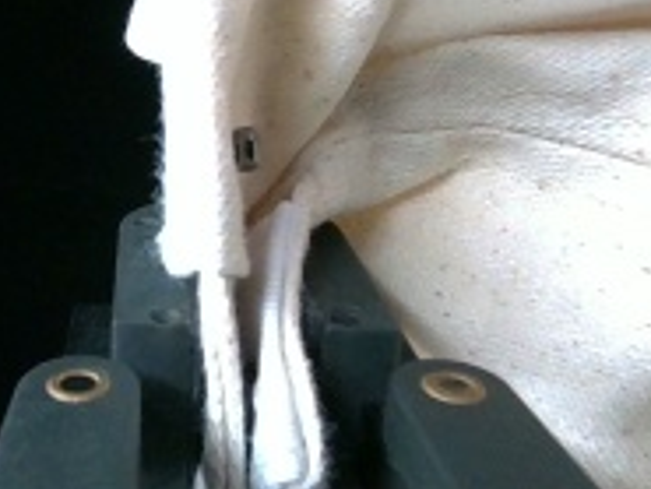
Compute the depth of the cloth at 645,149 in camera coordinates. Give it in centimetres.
13.4 centimetres from the camera.
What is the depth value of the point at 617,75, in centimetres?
Roughly 12.9 centimetres from the viewpoint.
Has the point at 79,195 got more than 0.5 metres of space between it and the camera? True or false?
true
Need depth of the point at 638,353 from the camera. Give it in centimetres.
14.2 centimetres or so.
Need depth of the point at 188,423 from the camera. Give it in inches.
I'd say 3.0 inches.
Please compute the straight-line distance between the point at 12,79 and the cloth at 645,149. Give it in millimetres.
Around 1066 millimetres, point to point.
